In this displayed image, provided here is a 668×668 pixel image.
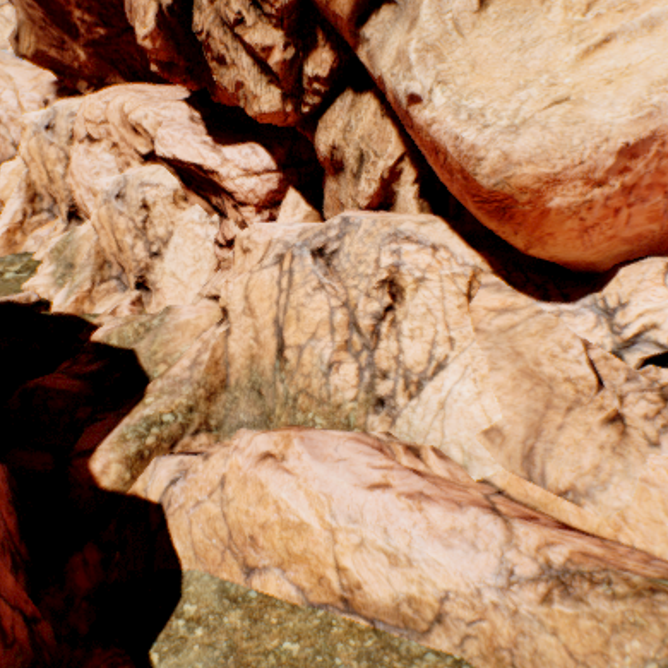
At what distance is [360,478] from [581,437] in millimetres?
4437

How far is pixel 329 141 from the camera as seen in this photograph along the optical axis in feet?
55.7

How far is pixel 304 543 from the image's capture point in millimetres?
10825

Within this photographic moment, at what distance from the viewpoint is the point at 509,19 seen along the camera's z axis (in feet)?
37.8

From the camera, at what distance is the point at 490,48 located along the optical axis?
11.3m

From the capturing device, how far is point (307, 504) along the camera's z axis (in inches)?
436

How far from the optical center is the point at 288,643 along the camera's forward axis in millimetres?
10219

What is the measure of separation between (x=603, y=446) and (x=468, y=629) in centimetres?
458

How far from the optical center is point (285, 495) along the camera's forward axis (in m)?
11.3

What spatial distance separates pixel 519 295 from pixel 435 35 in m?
6.33

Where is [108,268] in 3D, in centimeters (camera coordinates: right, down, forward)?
(-1205, -351, 2750)

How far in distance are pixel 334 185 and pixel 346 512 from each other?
38.2ft

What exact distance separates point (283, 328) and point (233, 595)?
6744 millimetres

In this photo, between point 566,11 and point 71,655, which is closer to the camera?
point 71,655

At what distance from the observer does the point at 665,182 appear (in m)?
12.2

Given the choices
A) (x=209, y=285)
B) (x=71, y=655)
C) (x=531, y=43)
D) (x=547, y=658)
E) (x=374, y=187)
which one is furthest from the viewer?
(x=209, y=285)

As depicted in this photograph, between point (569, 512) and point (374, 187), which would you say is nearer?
point (569, 512)

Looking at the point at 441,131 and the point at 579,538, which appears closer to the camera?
the point at 579,538

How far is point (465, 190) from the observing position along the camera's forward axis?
12324mm

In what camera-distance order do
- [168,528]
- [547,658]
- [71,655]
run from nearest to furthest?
[547,658] < [71,655] < [168,528]

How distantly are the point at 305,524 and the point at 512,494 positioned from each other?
4.54 meters

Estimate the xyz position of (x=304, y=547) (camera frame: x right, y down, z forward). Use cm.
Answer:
(-66, 400, 1081)

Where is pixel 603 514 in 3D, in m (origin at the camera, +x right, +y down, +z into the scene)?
(4.85, 3.28, 11.40)
